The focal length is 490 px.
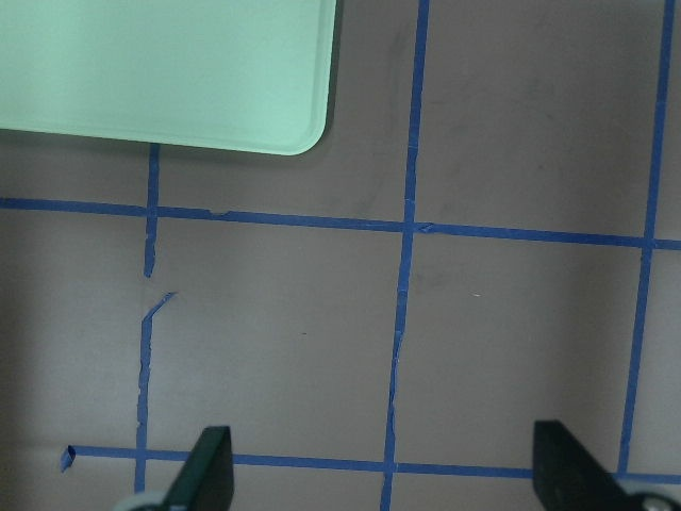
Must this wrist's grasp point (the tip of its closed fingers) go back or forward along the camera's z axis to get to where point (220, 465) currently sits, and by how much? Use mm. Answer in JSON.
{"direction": "back", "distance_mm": 27}

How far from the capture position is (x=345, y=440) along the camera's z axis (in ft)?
1.598

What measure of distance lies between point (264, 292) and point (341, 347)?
0.092 m

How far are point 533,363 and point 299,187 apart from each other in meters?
0.287

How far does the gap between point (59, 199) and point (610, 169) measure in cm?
52.8

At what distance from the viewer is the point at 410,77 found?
0.466 m

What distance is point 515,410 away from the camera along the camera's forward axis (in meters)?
0.490

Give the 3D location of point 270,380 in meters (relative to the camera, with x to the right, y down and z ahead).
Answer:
(-0.069, 0.120, 0.482)

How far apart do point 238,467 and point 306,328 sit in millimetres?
154

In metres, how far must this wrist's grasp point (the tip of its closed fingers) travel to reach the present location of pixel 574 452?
0.060

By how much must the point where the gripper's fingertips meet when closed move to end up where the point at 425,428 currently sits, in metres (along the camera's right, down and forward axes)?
(0.070, 0.112, 0.328)

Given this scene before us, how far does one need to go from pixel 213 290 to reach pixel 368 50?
0.270 meters

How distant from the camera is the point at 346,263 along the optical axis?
47.6 cm

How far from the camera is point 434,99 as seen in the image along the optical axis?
0.468 metres

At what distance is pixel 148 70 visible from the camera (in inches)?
18.05

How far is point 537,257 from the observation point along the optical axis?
1.577ft

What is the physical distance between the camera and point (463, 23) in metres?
0.464

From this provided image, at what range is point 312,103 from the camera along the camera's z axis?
46.4 centimetres

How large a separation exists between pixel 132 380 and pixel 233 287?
0.134m

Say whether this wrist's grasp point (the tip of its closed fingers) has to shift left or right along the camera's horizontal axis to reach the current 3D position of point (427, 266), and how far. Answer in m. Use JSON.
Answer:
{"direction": "right", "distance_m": 0.070}

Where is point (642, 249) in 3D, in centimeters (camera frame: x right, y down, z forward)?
(29.4, -0.7, 48.3)

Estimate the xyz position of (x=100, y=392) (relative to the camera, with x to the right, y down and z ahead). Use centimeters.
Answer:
(-23.4, 13.1, 47.8)
